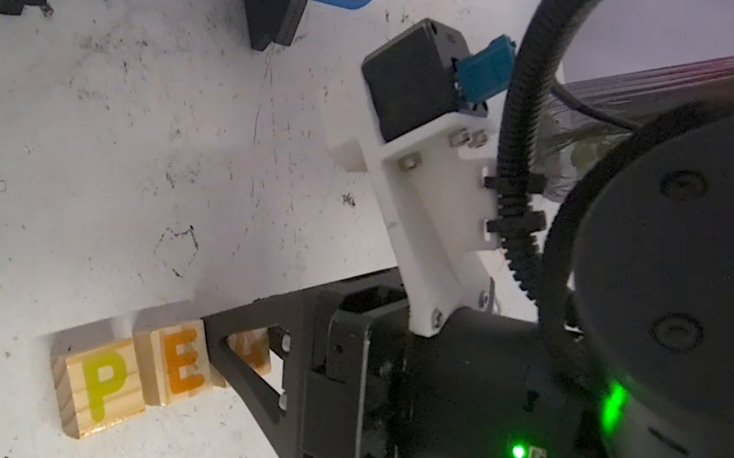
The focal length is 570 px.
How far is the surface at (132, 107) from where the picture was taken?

~9.5 inches

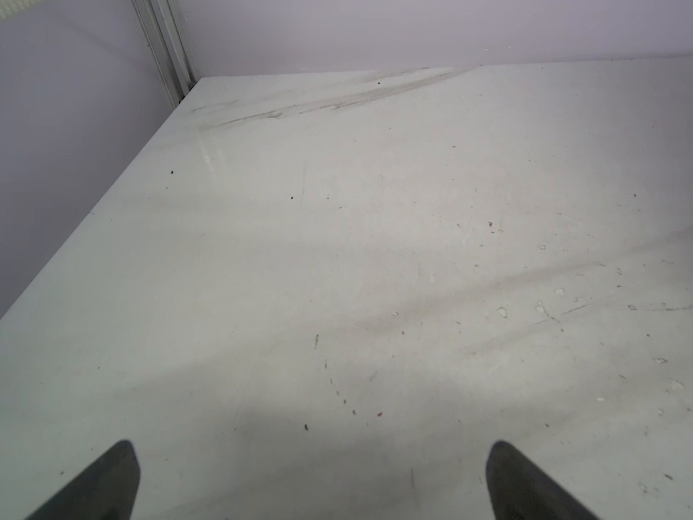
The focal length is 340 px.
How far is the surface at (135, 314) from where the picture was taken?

~7.7 inches

